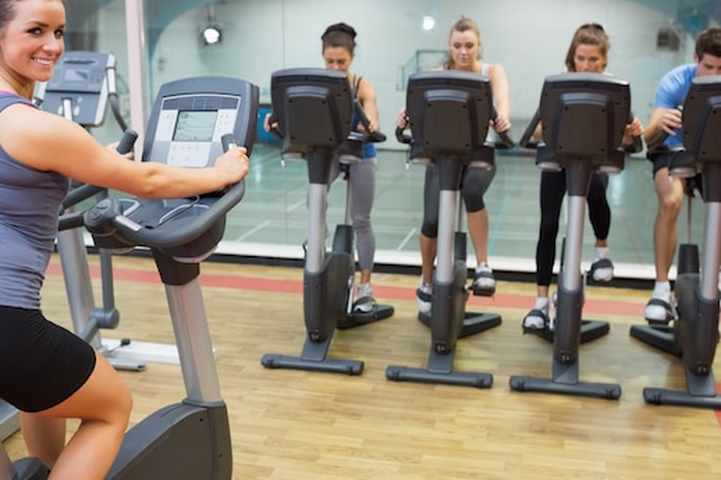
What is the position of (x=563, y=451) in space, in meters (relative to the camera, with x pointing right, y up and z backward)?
(0.78, -0.81, -3.16)

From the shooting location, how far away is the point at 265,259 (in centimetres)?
598

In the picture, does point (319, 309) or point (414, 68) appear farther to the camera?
point (414, 68)

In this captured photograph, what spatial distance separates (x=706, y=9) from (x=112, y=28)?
4199mm

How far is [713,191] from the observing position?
345cm

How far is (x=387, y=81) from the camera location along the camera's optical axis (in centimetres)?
586

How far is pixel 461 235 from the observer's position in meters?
4.31

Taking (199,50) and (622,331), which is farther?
(199,50)

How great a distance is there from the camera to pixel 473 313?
184 inches

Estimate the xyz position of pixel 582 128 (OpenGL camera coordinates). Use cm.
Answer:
(92, 46, -340)

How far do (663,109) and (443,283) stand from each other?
141cm

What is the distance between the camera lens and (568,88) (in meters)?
3.36

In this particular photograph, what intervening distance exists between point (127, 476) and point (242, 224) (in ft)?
14.6

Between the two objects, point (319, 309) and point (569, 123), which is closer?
point (569, 123)

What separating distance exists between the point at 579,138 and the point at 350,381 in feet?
4.98

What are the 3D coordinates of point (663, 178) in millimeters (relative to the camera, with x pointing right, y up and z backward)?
(1538, 311, -4144)

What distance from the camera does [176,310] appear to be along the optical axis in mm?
2328

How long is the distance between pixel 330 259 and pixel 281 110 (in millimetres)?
821

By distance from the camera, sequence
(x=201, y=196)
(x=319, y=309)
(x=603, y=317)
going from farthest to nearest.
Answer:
(x=603, y=317), (x=319, y=309), (x=201, y=196)

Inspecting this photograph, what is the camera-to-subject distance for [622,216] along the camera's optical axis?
6204 millimetres

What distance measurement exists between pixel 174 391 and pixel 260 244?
2.47 metres

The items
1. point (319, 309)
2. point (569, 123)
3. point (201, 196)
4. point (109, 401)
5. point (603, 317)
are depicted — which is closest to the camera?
point (109, 401)

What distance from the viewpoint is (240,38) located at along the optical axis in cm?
601
